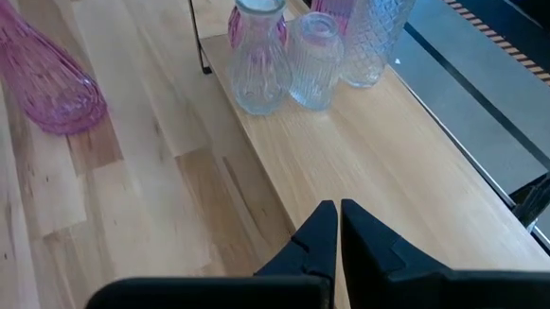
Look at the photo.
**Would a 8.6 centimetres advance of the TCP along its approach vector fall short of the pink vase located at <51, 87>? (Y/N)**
Y.

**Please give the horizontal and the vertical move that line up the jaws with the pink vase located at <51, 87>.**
Left 25.1 centimetres, then up 1.9 centimetres.

